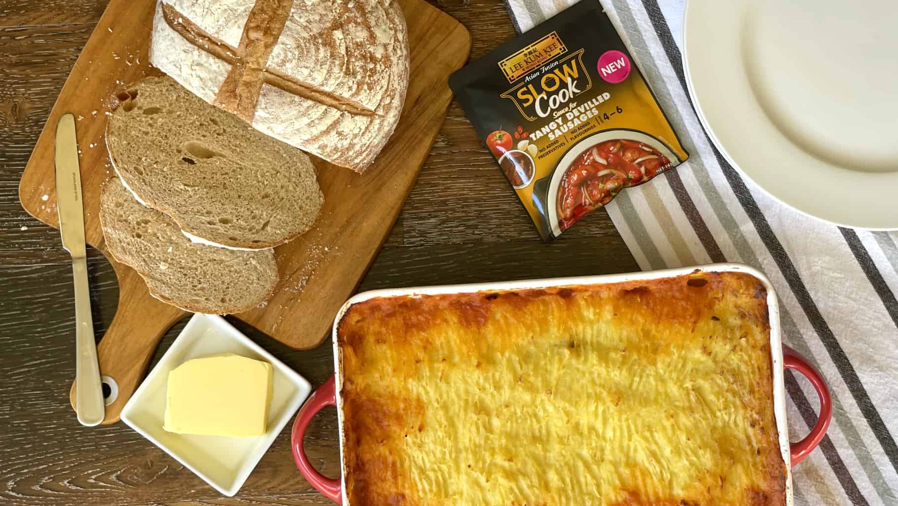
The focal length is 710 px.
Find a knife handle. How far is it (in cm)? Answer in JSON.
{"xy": [86, 352], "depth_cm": 49.4}
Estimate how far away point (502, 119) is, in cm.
49.3
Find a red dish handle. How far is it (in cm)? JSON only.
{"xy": [824, 403], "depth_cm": 45.9}
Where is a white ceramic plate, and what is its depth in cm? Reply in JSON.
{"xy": [213, 448], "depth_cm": 49.9}
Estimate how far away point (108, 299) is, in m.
0.510
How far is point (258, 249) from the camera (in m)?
0.487
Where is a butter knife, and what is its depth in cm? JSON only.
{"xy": [79, 268], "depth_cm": 49.4}
